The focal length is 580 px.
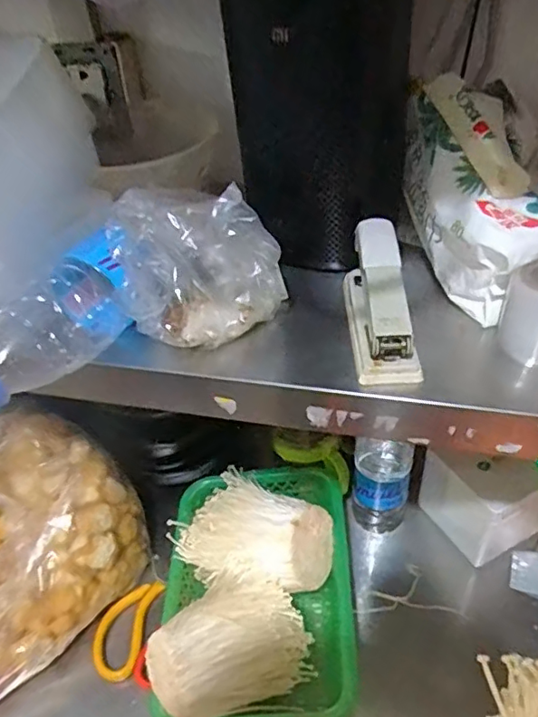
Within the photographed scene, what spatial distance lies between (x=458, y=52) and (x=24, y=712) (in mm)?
702

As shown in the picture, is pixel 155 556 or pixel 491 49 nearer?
pixel 491 49

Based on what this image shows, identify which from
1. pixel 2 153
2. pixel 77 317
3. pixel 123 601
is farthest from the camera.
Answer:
pixel 123 601

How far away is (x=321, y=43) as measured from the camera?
1.243 ft

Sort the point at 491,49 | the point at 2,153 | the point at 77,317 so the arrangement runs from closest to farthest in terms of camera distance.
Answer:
the point at 2,153, the point at 77,317, the point at 491,49

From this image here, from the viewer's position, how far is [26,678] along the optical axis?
53.6 cm

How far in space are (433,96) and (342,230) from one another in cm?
11.0

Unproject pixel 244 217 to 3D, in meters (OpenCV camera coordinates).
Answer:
(-0.015, -0.084, 0.349)

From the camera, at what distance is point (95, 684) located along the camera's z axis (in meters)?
0.55

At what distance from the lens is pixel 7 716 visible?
1.729ft

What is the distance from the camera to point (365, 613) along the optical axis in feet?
2.04

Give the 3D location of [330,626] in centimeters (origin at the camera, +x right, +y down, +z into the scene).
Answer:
(6.7, 29.5, 61.9)

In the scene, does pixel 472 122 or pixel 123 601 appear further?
pixel 123 601

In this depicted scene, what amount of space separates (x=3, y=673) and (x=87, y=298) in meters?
0.37

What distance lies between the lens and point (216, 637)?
519 millimetres

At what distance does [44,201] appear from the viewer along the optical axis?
1.378 feet

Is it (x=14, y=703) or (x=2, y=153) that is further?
(x=14, y=703)

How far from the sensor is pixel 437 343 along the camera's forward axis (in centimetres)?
45.4

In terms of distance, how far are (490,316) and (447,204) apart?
0.08 m

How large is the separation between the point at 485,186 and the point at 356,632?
0.48 m

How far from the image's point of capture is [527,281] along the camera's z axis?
359 mm

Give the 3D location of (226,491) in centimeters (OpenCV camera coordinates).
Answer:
(-4.8, 15.3, 65.5)

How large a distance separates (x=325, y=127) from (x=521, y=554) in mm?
509
